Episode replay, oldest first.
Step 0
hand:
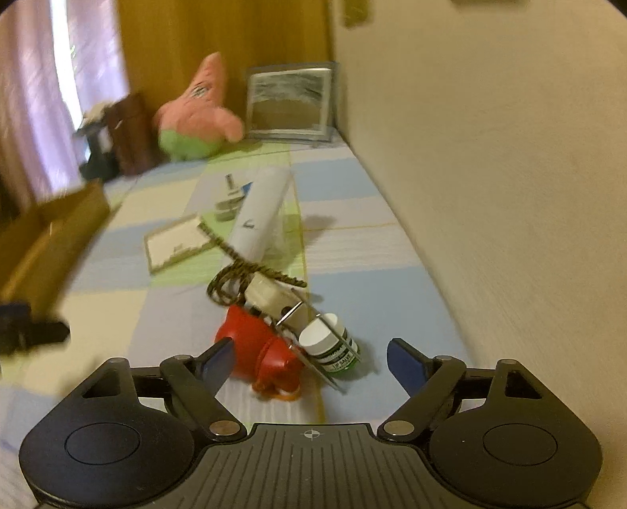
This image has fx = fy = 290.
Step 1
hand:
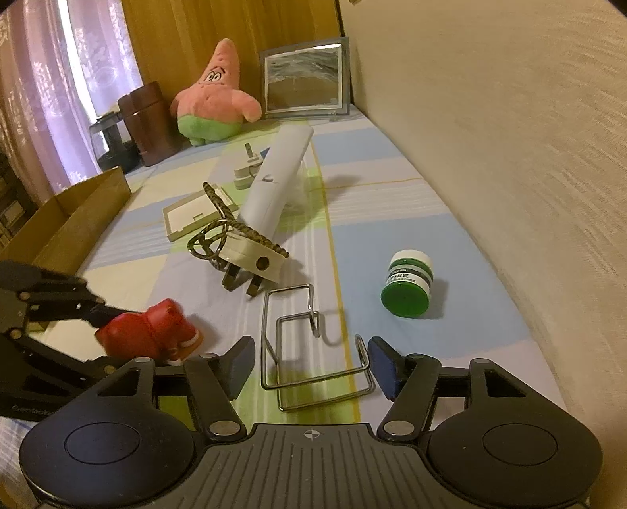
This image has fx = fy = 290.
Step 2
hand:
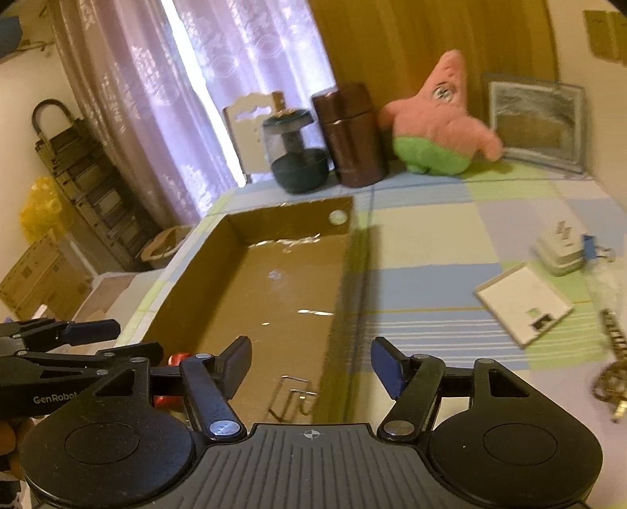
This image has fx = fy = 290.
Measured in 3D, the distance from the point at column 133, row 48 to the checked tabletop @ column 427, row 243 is 184.5 centimeters.
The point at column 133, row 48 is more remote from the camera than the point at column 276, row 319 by 81.7 centimeters.
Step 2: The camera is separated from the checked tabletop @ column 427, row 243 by 37.2 centimeters.
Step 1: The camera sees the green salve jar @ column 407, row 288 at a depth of 16.8 centimeters.
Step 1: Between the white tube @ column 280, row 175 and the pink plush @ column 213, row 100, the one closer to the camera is the white tube.
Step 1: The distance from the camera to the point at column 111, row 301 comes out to 24.7 centimeters.
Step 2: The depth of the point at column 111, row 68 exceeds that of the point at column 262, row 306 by 87.0 centimeters.
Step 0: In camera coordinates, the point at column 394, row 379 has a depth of 19.0 centimeters.
